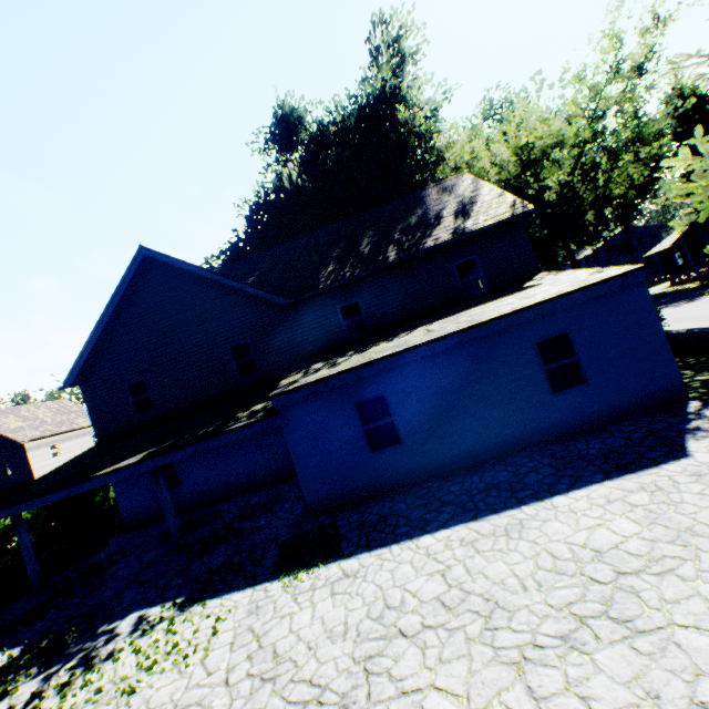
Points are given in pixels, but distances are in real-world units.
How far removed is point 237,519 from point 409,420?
6730mm

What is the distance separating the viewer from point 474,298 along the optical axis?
540 inches

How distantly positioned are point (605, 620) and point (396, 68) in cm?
3243

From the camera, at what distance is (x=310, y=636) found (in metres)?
5.11

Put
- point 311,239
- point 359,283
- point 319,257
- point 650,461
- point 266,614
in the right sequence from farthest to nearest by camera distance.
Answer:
point 311,239
point 319,257
point 359,283
point 650,461
point 266,614

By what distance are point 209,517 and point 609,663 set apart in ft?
41.0

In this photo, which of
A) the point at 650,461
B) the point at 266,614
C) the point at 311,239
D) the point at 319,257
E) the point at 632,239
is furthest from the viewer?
the point at 632,239

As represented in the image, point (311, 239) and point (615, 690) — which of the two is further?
point (311, 239)

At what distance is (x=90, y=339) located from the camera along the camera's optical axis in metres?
15.3

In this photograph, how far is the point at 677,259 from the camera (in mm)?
44719

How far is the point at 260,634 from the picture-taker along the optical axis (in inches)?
218

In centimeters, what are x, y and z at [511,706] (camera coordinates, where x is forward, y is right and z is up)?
(330, 146, -328)

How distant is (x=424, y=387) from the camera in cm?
952

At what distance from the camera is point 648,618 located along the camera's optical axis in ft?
12.0

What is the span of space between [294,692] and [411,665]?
1478mm

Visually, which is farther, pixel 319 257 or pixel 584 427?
pixel 319 257

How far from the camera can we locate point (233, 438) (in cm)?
998

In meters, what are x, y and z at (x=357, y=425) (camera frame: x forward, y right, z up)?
(9.70, 0.08, -1.95)

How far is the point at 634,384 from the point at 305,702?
968cm

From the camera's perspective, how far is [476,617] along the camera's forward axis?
443 cm

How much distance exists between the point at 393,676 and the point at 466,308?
33.4 feet

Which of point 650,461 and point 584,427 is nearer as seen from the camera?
point 650,461

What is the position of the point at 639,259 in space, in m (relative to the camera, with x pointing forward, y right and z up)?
(57.50, 46.27, 15.36)
